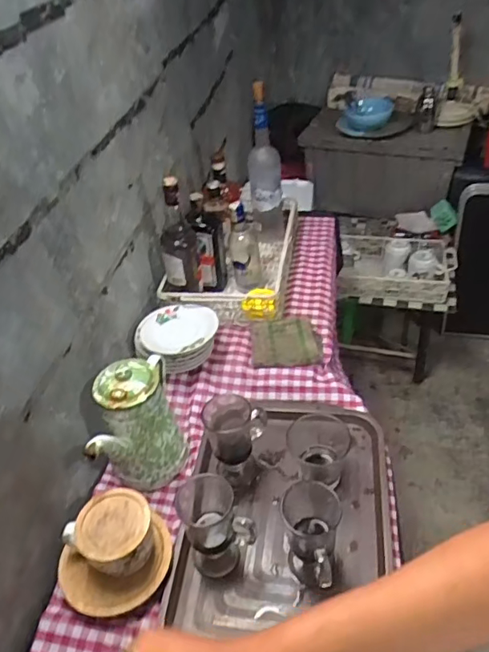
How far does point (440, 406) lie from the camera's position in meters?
1.885

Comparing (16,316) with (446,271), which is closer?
(16,316)

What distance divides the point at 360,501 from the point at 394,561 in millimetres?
94

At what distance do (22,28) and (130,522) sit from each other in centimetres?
64.5

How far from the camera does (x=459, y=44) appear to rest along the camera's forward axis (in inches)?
68.61

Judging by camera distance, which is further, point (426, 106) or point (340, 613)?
point (426, 106)

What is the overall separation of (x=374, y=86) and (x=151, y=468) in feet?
5.789

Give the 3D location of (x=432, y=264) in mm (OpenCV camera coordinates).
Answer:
(612, -200, 1684)

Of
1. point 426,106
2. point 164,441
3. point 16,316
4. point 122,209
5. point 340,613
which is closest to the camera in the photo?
point 340,613

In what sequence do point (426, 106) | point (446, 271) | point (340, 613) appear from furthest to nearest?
point (426, 106)
point (446, 271)
point (340, 613)

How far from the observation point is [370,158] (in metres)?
1.935

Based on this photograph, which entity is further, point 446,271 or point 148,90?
point 446,271

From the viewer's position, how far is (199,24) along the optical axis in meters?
1.255

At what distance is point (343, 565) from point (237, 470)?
212 millimetres

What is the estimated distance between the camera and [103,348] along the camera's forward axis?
905mm

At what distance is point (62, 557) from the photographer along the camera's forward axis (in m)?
0.729

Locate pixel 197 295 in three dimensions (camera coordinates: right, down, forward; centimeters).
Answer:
(-9.4, -6.1, 104.0)

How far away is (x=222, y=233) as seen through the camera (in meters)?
1.171

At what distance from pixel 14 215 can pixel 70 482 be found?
0.416 m

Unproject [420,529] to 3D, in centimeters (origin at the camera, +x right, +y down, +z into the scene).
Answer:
(49.5, 57.4, 145.3)

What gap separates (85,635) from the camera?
0.683 metres

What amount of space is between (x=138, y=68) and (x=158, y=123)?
136 mm

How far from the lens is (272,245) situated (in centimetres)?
128.3
